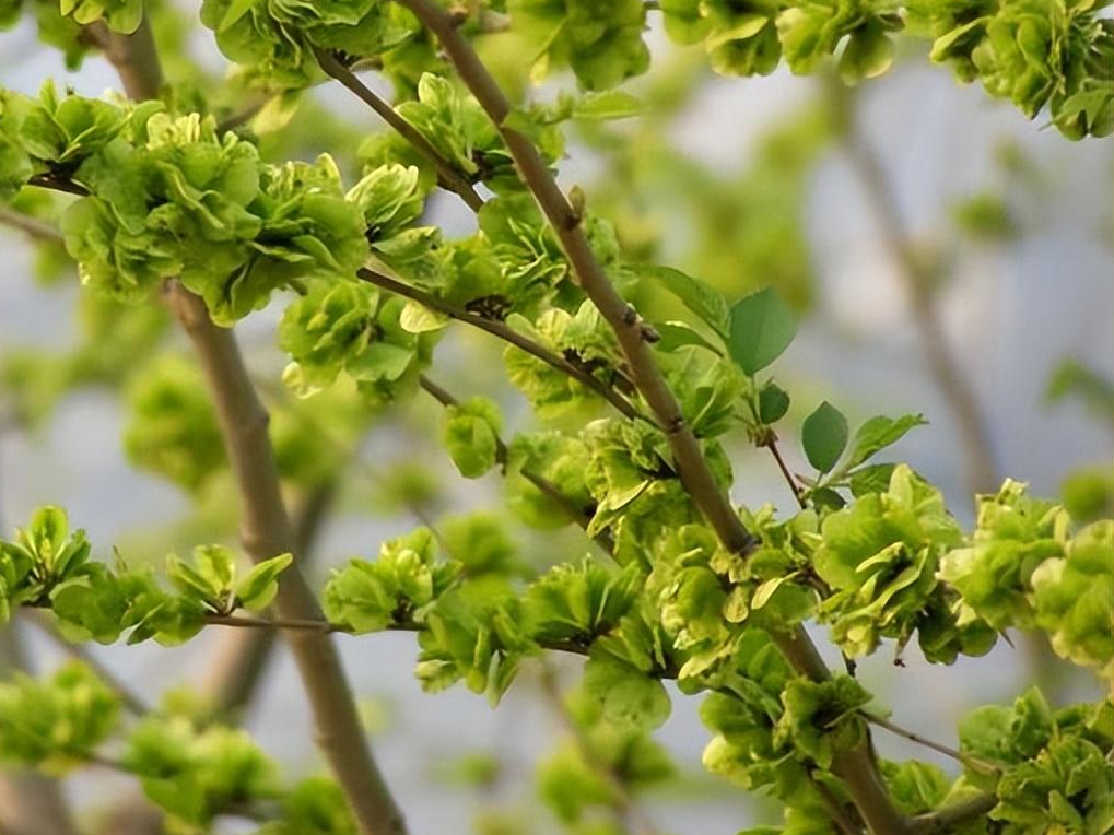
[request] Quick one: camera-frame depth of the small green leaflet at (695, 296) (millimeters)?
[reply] 578
